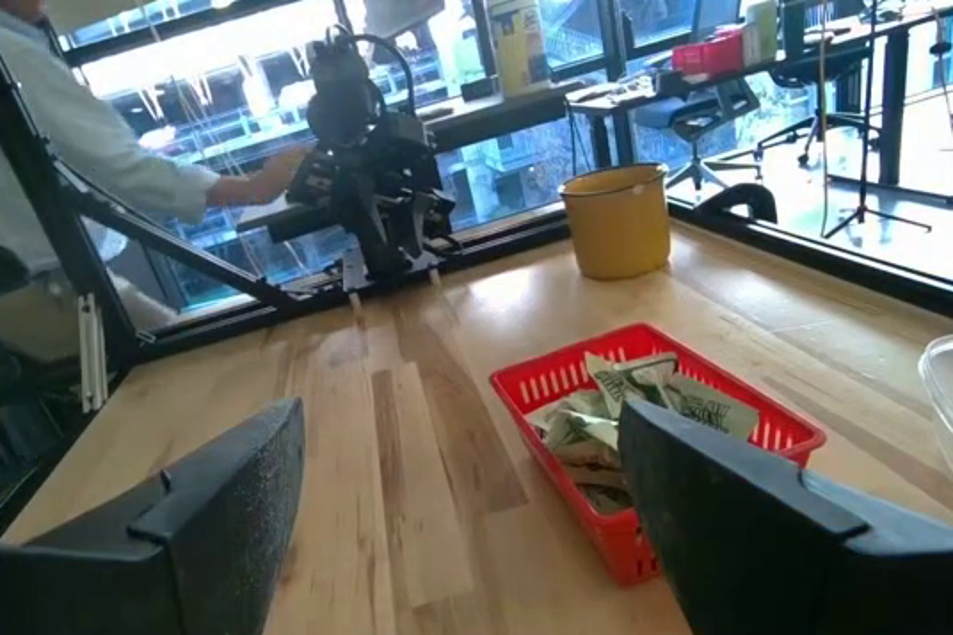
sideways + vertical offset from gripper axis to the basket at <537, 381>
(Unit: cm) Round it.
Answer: right by 7 and down by 12
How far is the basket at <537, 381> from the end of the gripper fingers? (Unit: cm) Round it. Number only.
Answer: 28
